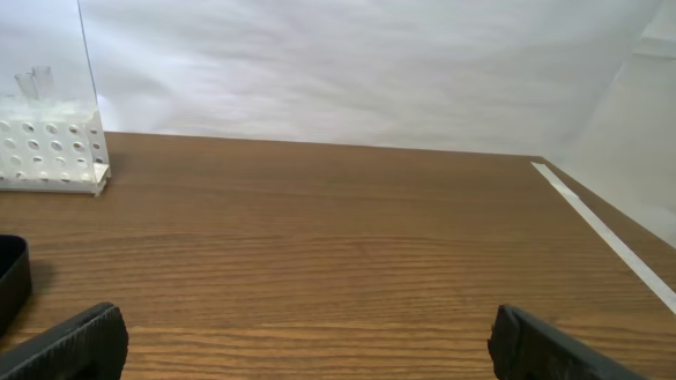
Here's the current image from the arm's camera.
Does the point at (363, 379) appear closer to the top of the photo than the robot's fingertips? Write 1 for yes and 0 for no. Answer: 0
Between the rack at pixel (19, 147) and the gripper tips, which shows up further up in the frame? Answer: the rack at pixel (19, 147)
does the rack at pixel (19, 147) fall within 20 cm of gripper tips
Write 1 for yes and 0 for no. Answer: 0
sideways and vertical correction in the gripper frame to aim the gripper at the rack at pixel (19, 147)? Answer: left by 30.7 cm, down by 5.3 cm
